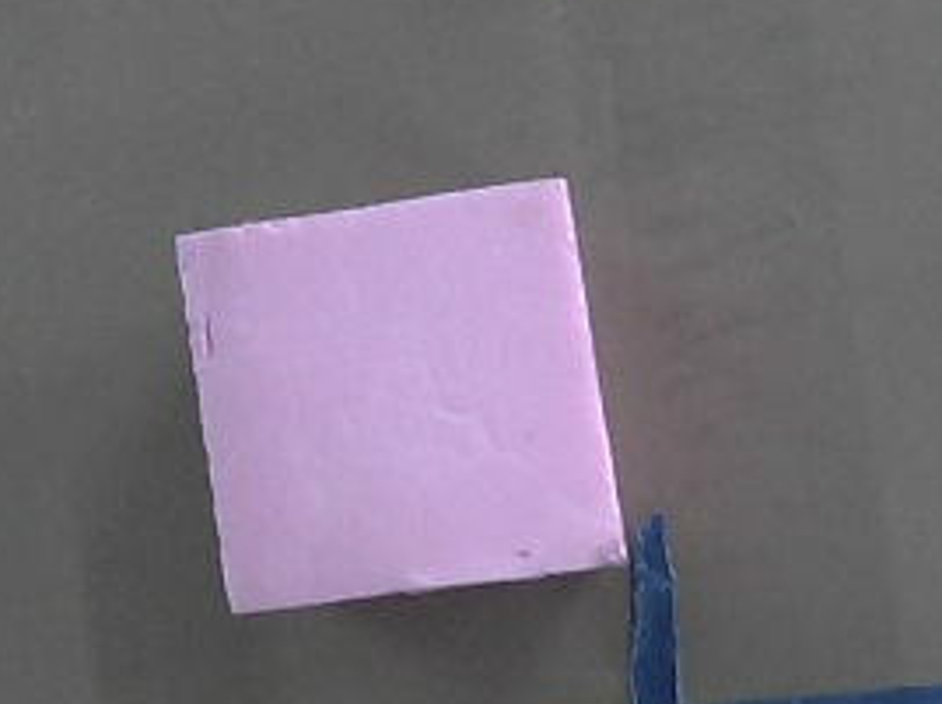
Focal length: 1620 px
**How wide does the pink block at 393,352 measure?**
6.1 centimetres.

